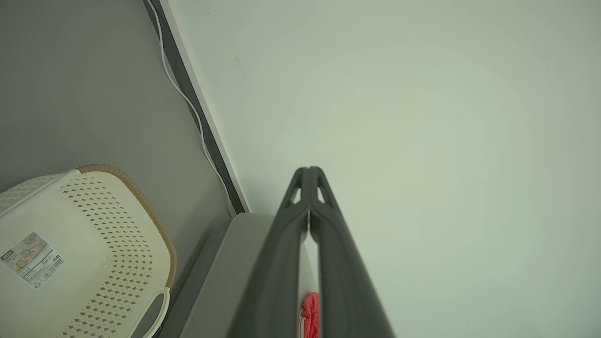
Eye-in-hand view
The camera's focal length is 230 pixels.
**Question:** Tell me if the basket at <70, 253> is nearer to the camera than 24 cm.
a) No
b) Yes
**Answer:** a)

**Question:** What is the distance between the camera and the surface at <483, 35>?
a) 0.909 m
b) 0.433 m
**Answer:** b)

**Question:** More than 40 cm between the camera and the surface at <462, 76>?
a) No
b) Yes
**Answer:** b)

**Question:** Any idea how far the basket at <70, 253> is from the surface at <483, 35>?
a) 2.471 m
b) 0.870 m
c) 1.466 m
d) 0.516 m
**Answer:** b)

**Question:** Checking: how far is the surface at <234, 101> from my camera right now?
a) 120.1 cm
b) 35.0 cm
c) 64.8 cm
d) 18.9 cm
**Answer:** c)

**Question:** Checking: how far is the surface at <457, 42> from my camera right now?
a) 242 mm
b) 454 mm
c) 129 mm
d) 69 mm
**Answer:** b)

